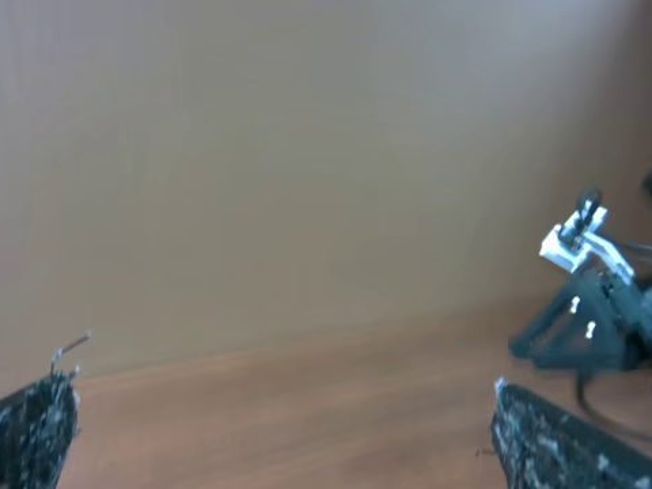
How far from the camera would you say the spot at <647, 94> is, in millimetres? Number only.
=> 846
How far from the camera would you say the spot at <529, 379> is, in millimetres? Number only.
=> 579
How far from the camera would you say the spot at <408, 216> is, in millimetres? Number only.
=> 715
